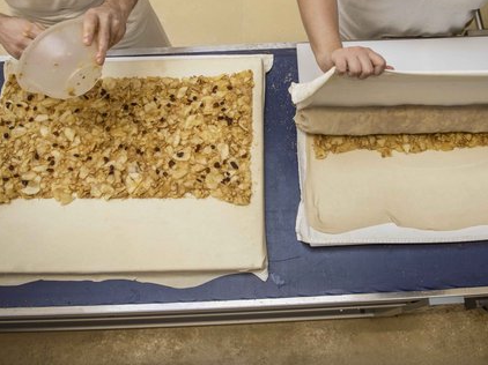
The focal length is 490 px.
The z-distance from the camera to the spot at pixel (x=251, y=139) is 110.3 cm.
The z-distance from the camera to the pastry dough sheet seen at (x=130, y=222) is 102.0 cm.
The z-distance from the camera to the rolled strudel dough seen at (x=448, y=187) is 106.2 cm.
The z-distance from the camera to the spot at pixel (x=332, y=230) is 103.0 cm.
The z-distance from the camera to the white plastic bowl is 93.9 cm.
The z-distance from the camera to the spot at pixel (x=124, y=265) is 99.5 cm.
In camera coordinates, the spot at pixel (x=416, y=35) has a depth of 126.1 cm.
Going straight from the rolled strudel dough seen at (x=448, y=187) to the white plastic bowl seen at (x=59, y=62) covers 83.1 cm.
